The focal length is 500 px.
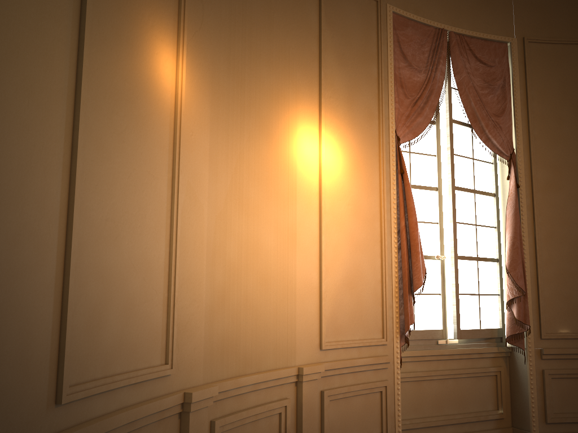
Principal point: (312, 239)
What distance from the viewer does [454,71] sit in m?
4.51

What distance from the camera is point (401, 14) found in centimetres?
428

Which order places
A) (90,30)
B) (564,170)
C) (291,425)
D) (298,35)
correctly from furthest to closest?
(564,170) → (298,35) → (291,425) → (90,30)

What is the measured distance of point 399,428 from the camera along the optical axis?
3.77 m

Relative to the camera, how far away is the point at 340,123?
12.1 ft

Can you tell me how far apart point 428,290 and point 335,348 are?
1.31m

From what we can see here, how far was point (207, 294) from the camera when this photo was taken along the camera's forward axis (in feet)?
8.11

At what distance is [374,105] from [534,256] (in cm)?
199

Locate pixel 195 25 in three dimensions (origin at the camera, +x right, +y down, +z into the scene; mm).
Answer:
(-580, -1069, 2492)

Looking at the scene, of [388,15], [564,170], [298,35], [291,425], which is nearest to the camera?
[291,425]

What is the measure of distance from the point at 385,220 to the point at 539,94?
214 centimetres

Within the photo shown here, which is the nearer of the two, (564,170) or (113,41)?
(113,41)

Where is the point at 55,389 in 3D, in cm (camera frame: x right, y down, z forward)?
(-77, 45, 150)

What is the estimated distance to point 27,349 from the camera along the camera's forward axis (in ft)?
4.53

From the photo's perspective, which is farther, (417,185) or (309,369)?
(417,185)

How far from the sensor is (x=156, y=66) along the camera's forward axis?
2162 mm

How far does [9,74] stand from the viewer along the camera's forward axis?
131 centimetres

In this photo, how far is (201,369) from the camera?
240 cm

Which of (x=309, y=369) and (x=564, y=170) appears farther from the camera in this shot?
(x=564, y=170)

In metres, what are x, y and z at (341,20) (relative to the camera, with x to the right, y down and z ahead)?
(0.22, -1.67, 3.81)

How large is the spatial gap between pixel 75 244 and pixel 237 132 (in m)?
1.41

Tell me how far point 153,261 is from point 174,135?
600 millimetres

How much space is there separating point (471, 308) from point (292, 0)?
9.50 feet
